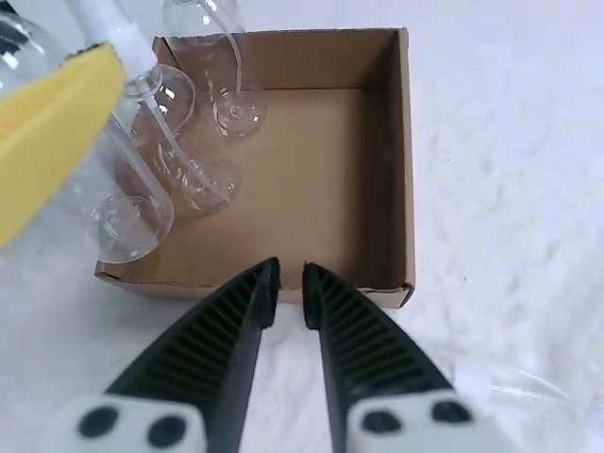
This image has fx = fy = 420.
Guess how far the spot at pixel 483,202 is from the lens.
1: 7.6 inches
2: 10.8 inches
2
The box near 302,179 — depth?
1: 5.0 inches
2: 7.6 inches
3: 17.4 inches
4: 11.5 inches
4
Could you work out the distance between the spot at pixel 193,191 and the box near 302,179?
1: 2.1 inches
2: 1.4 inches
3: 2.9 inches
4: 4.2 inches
3
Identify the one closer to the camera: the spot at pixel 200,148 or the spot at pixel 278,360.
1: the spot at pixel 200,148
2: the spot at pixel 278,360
2
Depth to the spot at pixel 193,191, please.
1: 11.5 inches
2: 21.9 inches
1
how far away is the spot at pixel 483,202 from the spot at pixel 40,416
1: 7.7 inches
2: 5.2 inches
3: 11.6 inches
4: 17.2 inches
3
